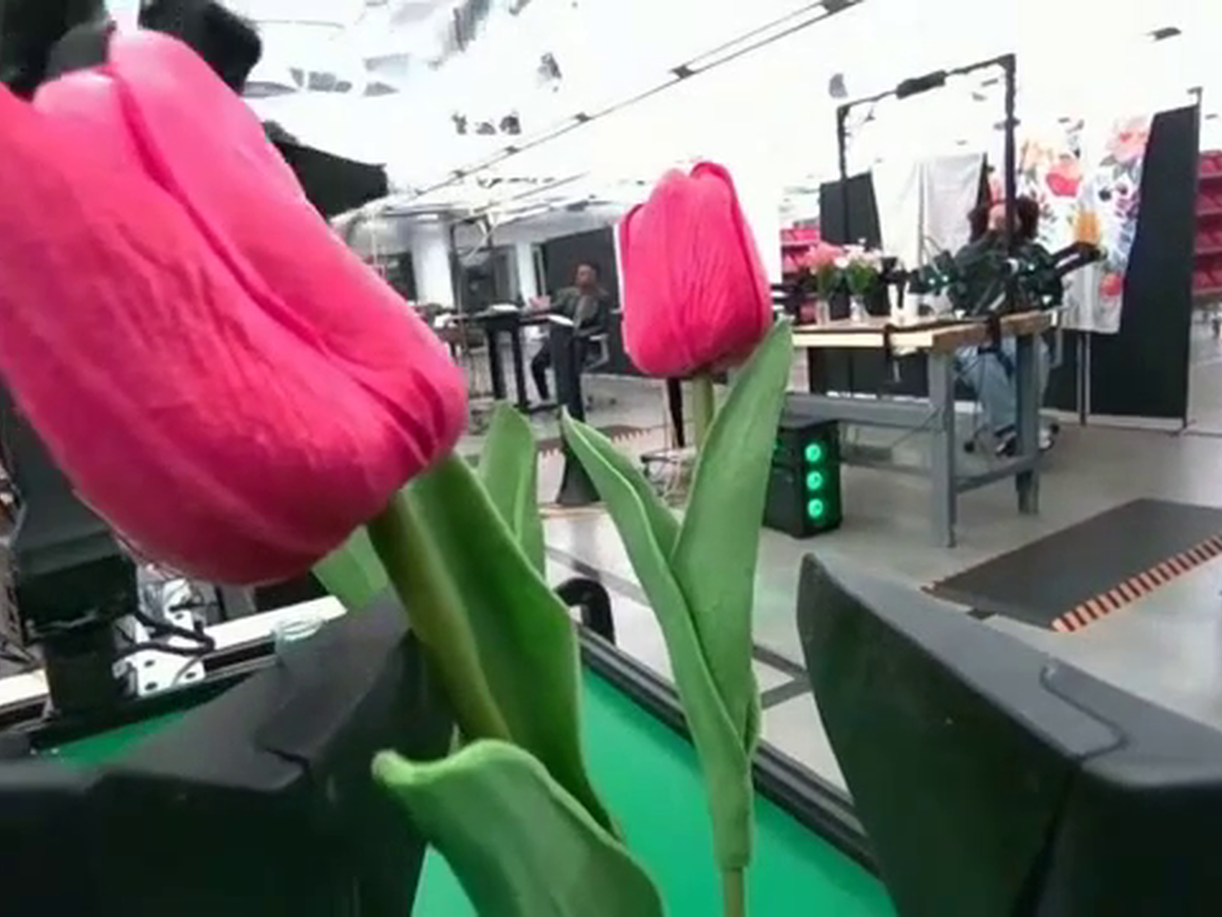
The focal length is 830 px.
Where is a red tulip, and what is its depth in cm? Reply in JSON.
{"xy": [235, 383], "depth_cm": 7.3}
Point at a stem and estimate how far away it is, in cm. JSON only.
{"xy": [416, 574], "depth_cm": 9.0}
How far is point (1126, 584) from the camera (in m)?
2.606
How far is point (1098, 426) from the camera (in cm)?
451.0
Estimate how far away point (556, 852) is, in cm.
8.6
